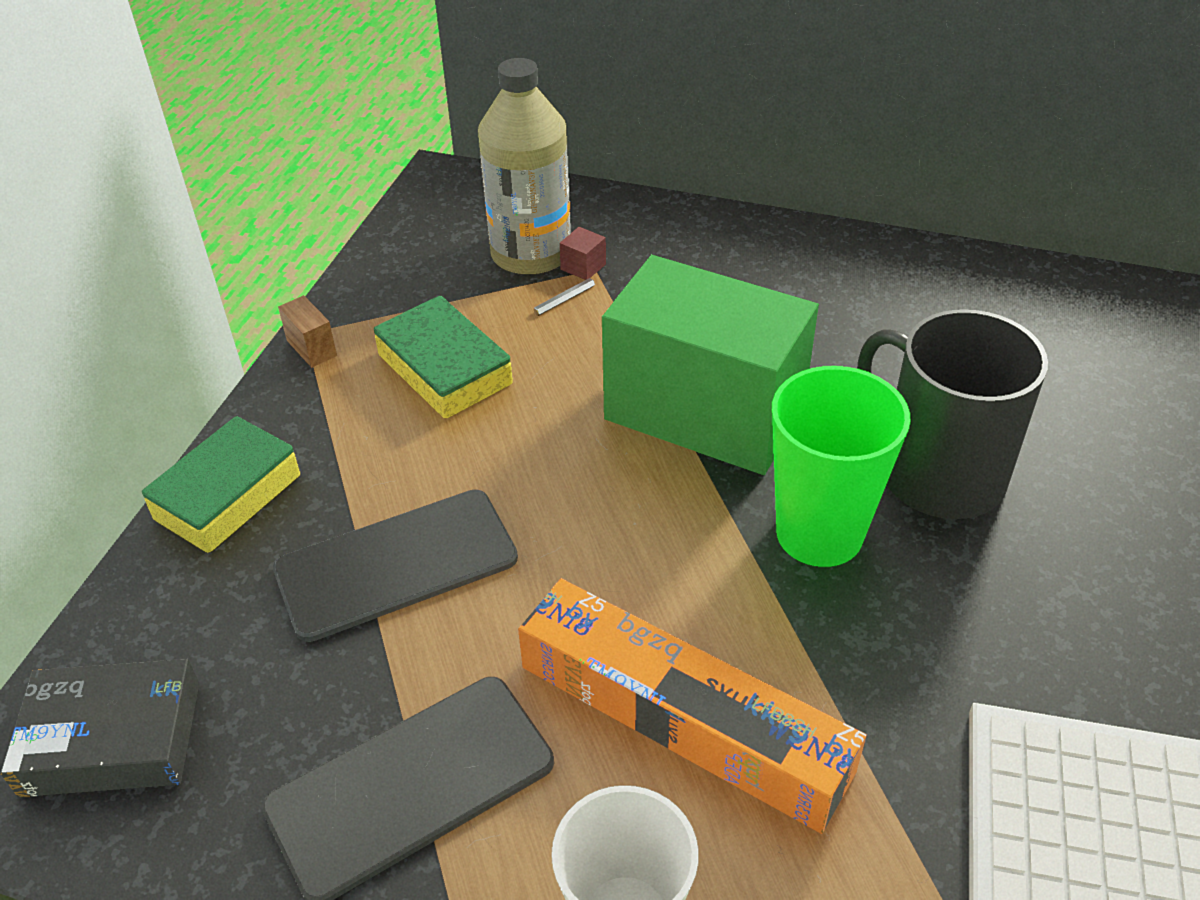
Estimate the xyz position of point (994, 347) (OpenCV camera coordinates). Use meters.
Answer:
(0.265, -0.069, 0.806)

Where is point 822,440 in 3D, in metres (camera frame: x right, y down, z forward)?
(0.147, -0.006, 0.790)

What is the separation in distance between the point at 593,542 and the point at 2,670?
2.325ft

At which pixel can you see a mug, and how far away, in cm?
(956, 428), 75.7 cm

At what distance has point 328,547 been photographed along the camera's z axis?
796 mm

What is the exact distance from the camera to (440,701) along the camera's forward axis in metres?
0.71

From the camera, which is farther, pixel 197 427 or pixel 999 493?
pixel 197 427

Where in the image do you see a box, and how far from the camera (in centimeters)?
(702, 359), 79.8 centimeters

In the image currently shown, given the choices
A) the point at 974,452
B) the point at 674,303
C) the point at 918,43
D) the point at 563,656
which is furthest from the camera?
the point at 918,43

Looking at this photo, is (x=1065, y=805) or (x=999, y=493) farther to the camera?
(x=999, y=493)

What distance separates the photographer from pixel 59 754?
67.1 centimetres

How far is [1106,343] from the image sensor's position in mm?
938

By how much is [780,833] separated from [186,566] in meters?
0.42

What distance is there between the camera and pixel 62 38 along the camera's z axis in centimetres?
108.0

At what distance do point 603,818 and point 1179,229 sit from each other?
0.80 metres

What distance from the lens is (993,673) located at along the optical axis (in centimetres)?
72.8

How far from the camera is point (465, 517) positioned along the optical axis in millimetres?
812

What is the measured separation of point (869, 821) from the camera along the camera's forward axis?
662 mm

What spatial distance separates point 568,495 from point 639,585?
93 mm
